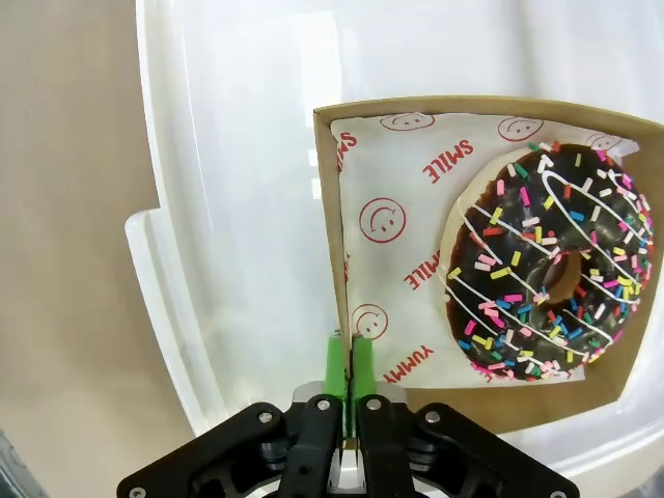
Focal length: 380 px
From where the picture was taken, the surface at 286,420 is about 10 cm away.
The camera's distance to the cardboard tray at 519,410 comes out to 16 cm.
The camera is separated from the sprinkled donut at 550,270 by 12 cm.
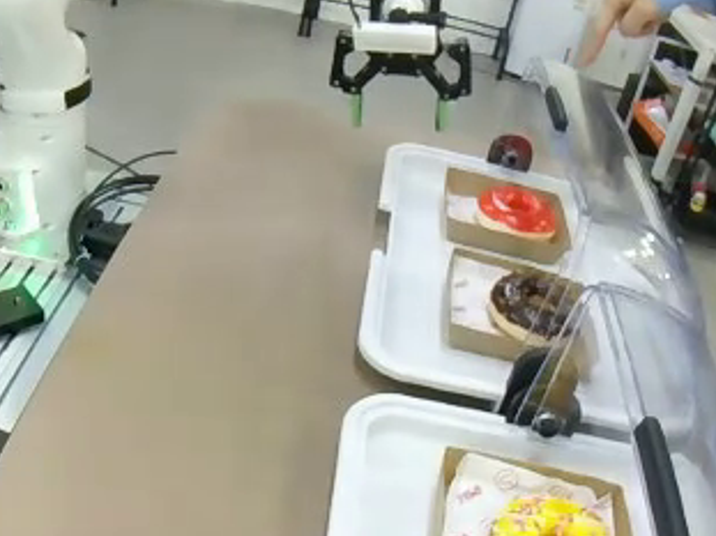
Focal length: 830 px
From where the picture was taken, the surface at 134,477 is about 56 cm away.
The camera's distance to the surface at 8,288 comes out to 93 cm.
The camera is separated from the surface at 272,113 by 112 cm.
